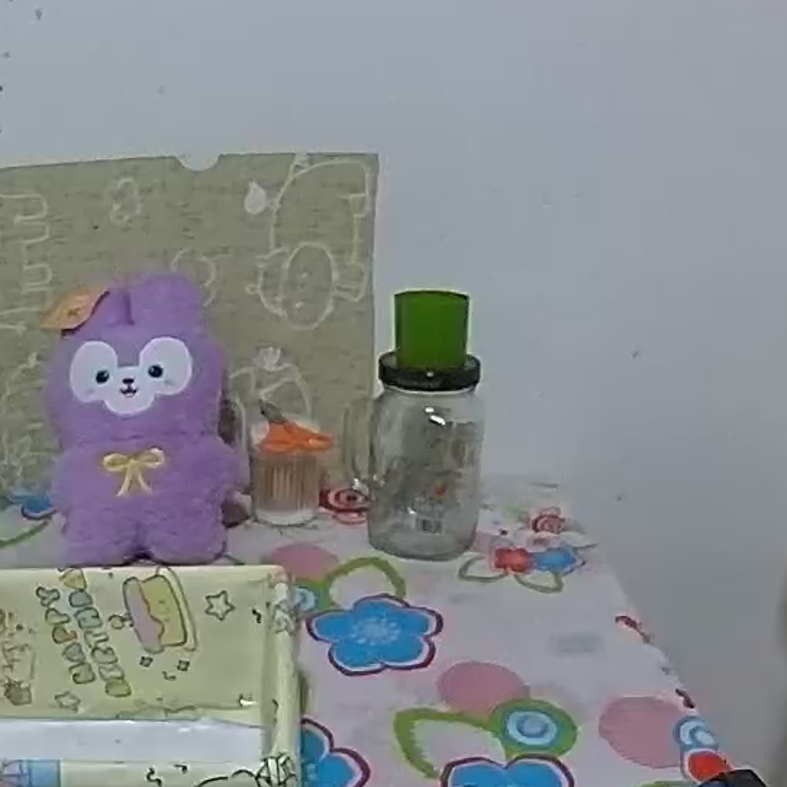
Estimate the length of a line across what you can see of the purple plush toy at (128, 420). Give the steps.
Real size ≈ 12.3 cm
Endpoints: (52, 426), (217, 415)
Apparent size = √((217 − 52)² + (426 − 415)²) = 165 px
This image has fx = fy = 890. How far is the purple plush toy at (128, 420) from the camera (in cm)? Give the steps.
Depth = focal length × real size / apparent size = 890 × 12.3 / 165 = 66.3 cm
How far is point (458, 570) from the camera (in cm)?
63.0
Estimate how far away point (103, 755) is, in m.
0.43
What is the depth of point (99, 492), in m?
0.62
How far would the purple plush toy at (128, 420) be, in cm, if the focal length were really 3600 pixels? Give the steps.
Depth = focal length × real size / apparent size = 3600 × 12.3 / 165 = 268.4 cm
